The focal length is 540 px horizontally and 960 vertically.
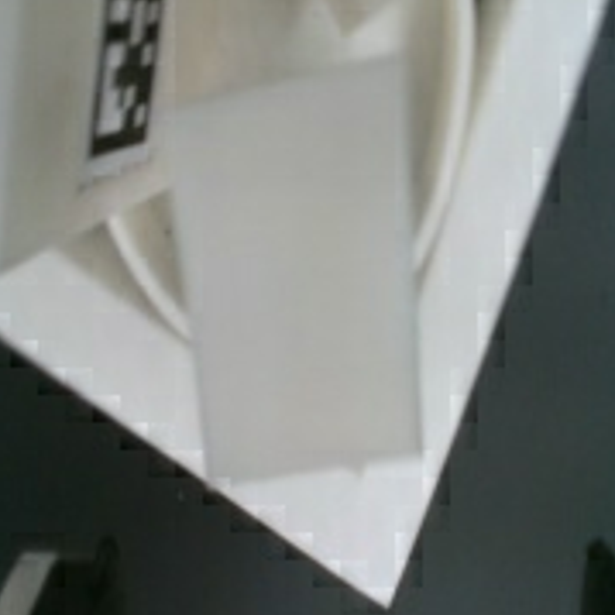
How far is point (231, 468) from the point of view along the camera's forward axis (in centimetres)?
8.8

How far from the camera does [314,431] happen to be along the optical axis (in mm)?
86

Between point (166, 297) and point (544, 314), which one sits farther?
point (544, 314)

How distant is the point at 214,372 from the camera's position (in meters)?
0.086

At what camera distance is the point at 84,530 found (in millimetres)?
198

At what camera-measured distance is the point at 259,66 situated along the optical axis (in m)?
0.160

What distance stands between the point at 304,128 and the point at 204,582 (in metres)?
0.149

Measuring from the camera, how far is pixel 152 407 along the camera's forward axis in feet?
0.512

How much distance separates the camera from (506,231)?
144 mm

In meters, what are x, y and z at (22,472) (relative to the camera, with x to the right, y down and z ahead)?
(-0.100, 0.033, 0.194)

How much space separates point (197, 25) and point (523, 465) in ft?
0.451

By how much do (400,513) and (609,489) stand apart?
3.42 inches

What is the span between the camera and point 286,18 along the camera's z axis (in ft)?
0.515

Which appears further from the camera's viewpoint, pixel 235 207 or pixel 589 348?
pixel 589 348

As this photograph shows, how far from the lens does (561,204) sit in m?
0.173

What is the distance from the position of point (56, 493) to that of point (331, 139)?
6.22 inches

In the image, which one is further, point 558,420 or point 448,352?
point 558,420

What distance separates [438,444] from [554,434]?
5.9cm

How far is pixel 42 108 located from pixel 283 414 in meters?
0.050

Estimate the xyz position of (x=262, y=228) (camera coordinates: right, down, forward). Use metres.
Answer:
(-0.007, -0.007, 0.081)

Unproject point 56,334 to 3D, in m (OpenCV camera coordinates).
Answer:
(-0.070, 0.004, 0.153)

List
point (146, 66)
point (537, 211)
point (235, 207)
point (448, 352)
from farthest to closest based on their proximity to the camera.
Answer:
point (537, 211) → point (448, 352) → point (146, 66) → point (235, 207)

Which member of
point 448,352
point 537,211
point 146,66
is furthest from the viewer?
point 537,211
